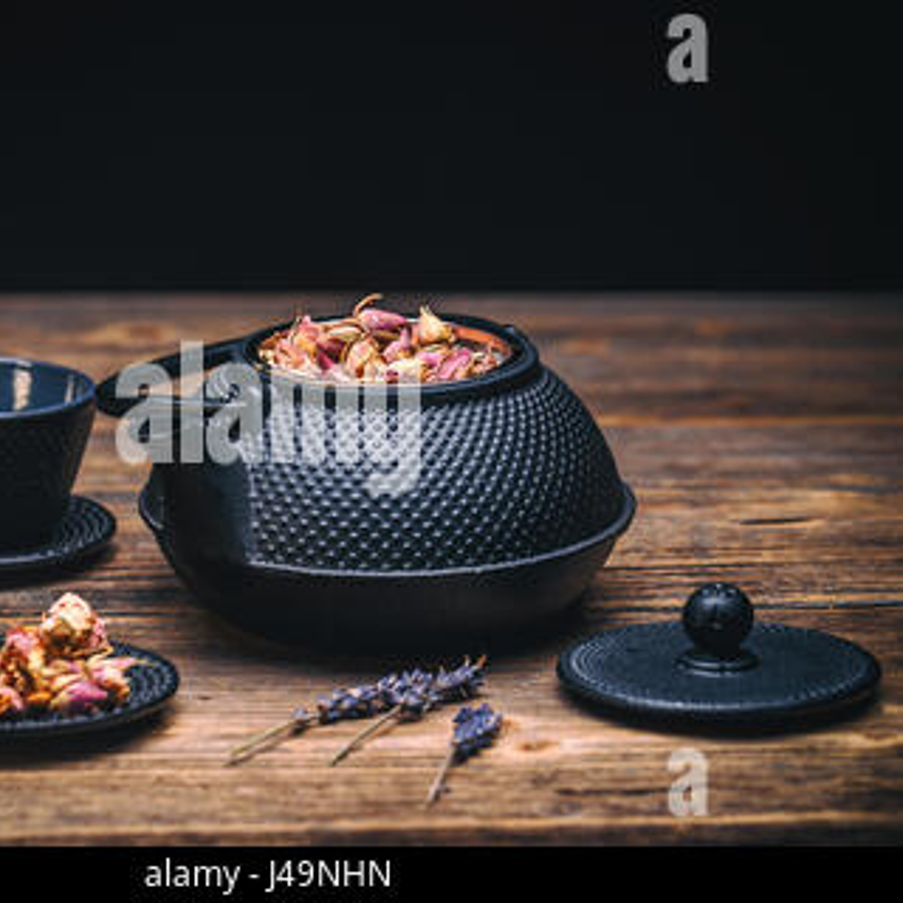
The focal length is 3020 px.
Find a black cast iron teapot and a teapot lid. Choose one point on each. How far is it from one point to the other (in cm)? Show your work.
Black cast iron teapot: pixel (385, 512), depth: about 88.7 cm
Teapot lid: pixel (720, 667), depth: about 87.9 cm
Difference across the image: about 10.7 cm
Depth difference = 88.7 - 87.9 = 0.8 cm
Total distance = sqrt(difference across the image^2 + depth difference^2) = sqrt(10.7^2 + 0.8^2) = 10.7 cm
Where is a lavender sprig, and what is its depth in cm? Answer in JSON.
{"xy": [373, 704], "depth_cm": 87.8}
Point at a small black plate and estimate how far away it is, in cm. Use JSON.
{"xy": [26, 726], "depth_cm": 84.3}
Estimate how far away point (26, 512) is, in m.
0.988
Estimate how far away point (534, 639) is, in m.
0.936
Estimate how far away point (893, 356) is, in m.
1.315
